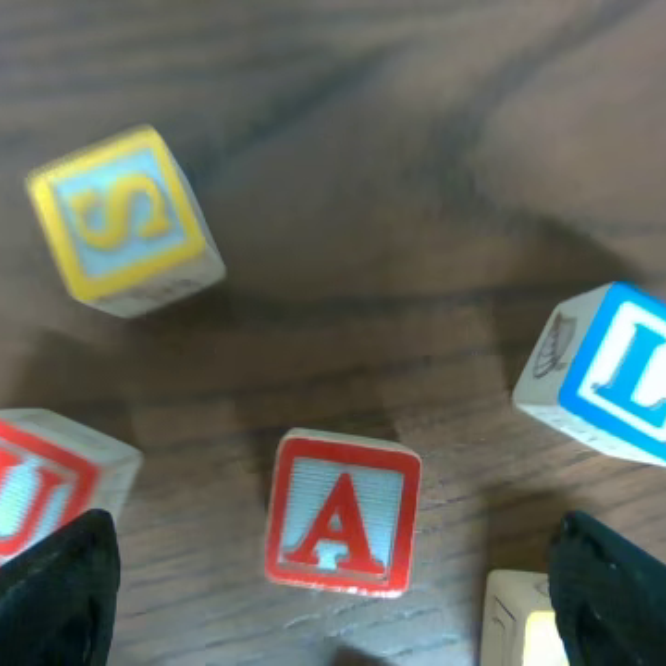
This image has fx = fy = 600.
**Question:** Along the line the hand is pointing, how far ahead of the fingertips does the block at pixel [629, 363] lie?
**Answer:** 3.9 centimetres.

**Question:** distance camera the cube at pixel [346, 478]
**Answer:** 12.1 centimetres.

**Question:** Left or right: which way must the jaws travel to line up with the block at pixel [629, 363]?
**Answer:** Right.

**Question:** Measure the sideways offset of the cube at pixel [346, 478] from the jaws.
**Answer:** Right: 0.5 centimetres.

